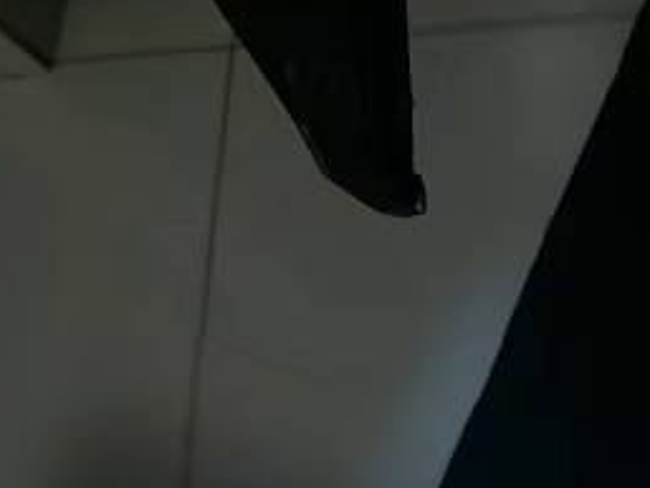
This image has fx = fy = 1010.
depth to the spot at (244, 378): 77.4 cm.
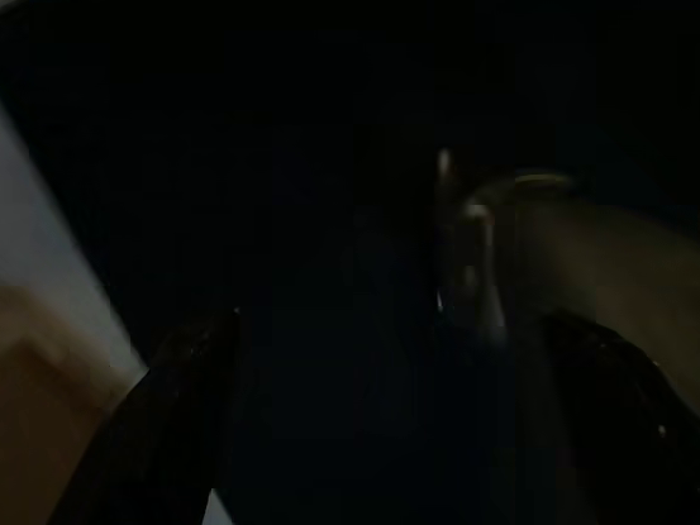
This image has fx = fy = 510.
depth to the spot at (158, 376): 7.9 cm.
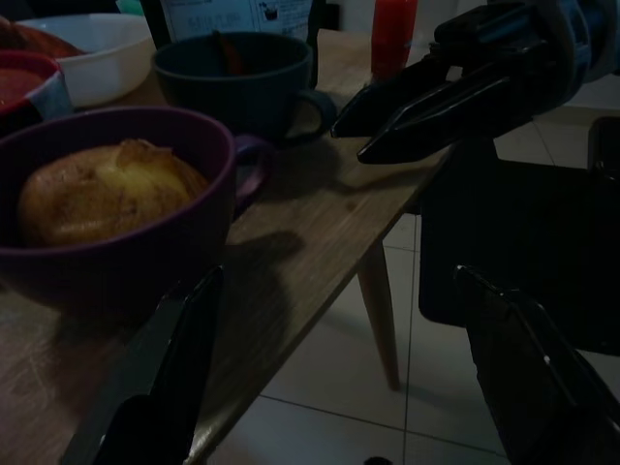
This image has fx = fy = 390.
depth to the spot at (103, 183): 14.9 cm.
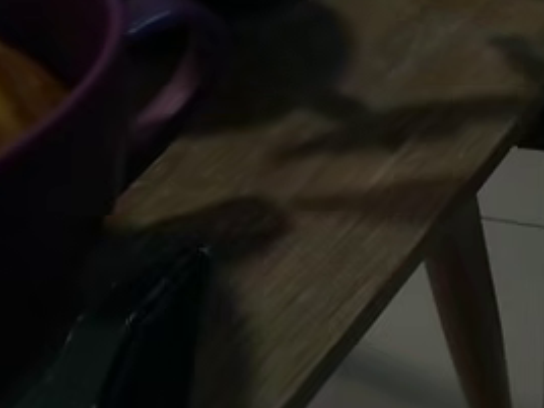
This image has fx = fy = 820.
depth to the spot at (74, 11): 16.8 cm.
